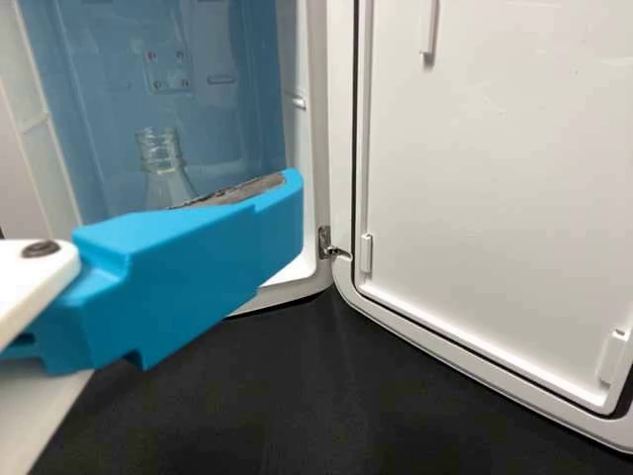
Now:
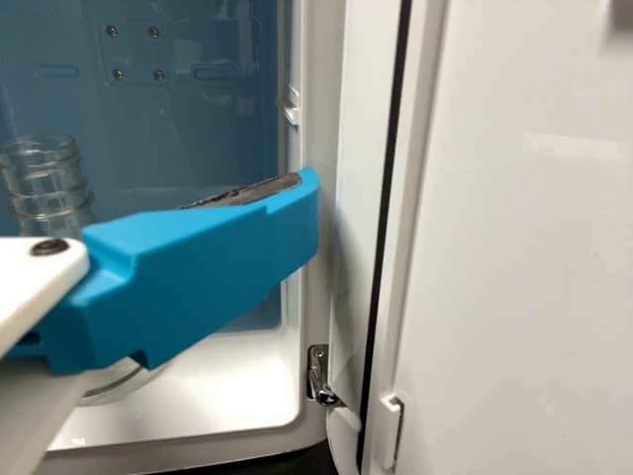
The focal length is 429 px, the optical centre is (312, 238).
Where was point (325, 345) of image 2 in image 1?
[328, 226]
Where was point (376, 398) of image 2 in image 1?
[358, 236]
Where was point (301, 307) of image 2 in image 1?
[313, 204]
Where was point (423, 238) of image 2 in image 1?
[372, 151]
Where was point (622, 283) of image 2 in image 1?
[440, 147]
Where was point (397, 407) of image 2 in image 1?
[369, 237]
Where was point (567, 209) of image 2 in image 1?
[421, 125]
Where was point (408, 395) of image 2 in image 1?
[375, 233]
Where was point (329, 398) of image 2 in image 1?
[333, 251]
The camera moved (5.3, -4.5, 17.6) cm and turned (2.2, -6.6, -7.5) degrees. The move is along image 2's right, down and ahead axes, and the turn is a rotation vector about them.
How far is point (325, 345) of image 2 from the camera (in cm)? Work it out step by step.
Same point in image 1: (328, 226)
Lens distortion: small
With the camera's turn undone = (328, 226) rotated by (-2.2, 6.6, 7.5) degrees = (378, 248)
Shift in y = 248 − 345 = -97 px
Pixels from centre = 248 − 238 = 10 px
Depth = (focal length × move down − pixels from centre × move ahead) / shift = (429 × (-4.5) − 10 × 17.6) / (-97) = (-1930.5 − 176) / (-97) = -2106.5 / (-97) = 21.7 cm
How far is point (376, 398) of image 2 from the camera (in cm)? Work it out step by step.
Same point in image 1: (358, 236)
Lens distortion: small
With the camera's turn undone = (358, 236) rotated by (-2.2, 6.6, 7.5) degrees = (408, 262)
Shift in y = 262 − 398 = -136 px
Pixels from centre = 262 − 238 = 24 px
Depth = (focal length × move down − pixels from centre × move ahead) / shift = (429 × (-4.5) − 24 × 17.6) / (-136) = (-1930.5 − 422.4) / (-136) = -2352.9 / (-136) = 17.3 cm
